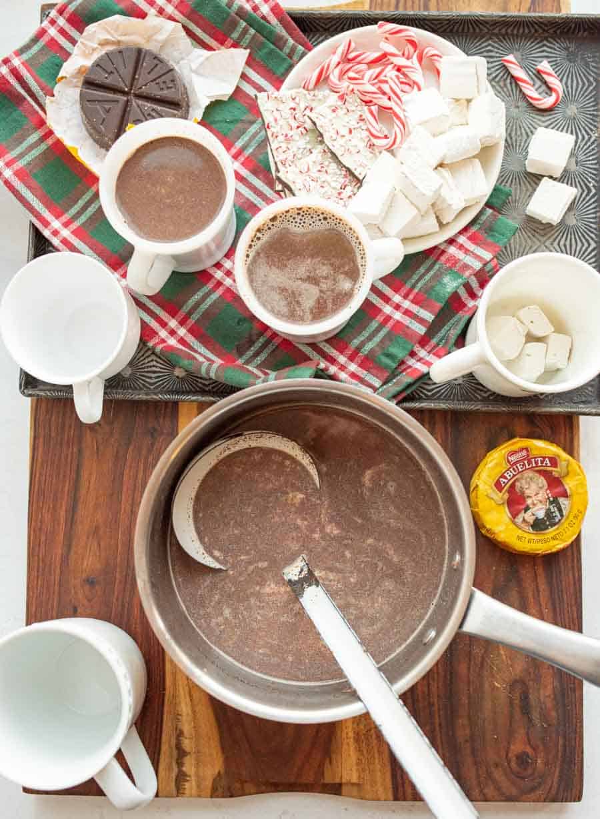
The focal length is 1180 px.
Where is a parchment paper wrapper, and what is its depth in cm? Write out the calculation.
Pixel: (144, 35)
Edges: (46, 103), (244, 49)
Size in the image = sqrt((244 - 46)**2 + (103 - 49)**2) = 205 px
True size ~ 14.0 cm
Depth = focal length * true size / size in the image = 1180 * 14.0 / 205 = 80.6 cm
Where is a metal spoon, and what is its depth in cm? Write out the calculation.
Pixel: (202, 471)
Edges: (173, 527), (281, 435)
Size in the image = sqrt((281 - 173)**2 + (527 - 435)**2) = 142 px
True size ~ 9.0 cm
Depth = focal length * true size / size in the image = 1180 * 9.0 / 142 = 74.8 cm
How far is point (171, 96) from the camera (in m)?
0.796
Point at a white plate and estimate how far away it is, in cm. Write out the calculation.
Pixel: (443, 47)
Edges: (345, 32), (477, 212)
Size in the image = sqrt((477 - 345)**2 + (212 - 32)**2) = 223 px
True size ~ 15.1 cm
Depth = focal length * true size / size in the image = 1180 * 15.1 / 223 = 79.9 cm
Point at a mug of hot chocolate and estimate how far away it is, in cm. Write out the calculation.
Pixel: (169, 199)
Edges: (160, 289), (166, 117)
Size in the image = sqrt((166 - 160)**2 + (289 - 117)**2) = 172 px
True size ~ 11.4 cm
Depth = focal length * true size / size in the image = 1180 * 11.4 / 172 = 78.2 cm
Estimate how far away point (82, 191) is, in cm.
81.6
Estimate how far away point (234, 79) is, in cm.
81.0
